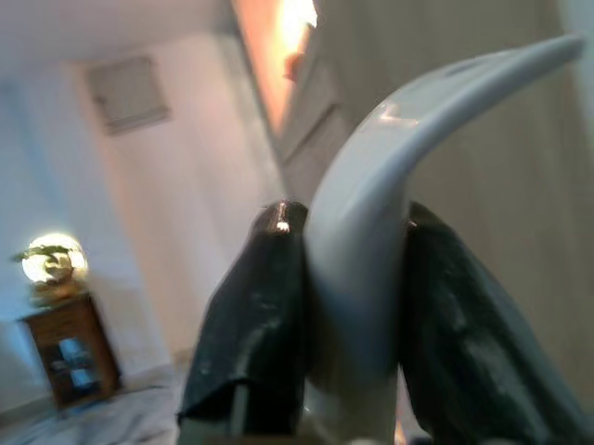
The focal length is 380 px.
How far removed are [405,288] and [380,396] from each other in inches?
0.96

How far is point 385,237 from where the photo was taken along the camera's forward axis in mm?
63

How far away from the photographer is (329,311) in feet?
0.223

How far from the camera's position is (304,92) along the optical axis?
0.999 meters

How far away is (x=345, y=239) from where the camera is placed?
0.064m

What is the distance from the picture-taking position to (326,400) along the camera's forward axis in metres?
0.075

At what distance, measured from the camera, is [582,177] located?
0.717 meters

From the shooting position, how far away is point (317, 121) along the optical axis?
0.969m

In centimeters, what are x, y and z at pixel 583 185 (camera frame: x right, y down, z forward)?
(55.2, -6.1, 71.9)

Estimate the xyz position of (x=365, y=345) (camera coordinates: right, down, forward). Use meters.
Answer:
(0.013, 0.023, 0.069)

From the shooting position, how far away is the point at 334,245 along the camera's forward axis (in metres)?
0.066

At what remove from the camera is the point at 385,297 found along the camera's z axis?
6.6cm

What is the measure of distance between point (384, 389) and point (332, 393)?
0.034 ft

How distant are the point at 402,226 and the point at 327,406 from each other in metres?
0.040

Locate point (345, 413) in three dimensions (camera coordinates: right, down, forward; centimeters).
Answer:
(1.0, 3.9, 7.5)

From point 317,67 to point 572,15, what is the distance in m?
0.572
